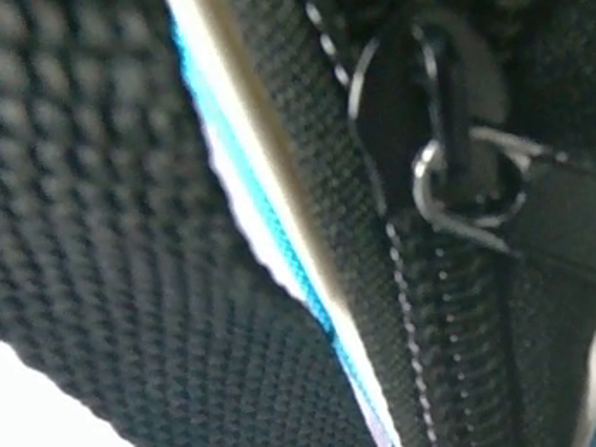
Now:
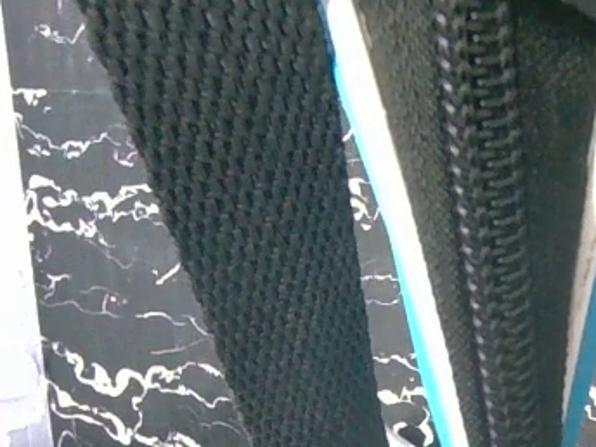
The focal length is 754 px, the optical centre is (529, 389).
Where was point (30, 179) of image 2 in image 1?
hidden
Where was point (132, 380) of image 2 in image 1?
out of view
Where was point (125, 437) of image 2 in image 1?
out of view
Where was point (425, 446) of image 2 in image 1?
out of view
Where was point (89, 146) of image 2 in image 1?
hidden
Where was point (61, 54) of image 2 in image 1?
hidden
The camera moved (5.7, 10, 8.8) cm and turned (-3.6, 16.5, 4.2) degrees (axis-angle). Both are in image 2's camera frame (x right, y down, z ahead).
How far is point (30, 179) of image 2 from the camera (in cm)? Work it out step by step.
Match in image 1: hidden, so can't triangulate
Depth by eye ~ 58.7 cm
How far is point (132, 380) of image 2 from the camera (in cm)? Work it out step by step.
Match in image 1: out of view, so can't triangulate
Depth by eye ~ 58.3 cm
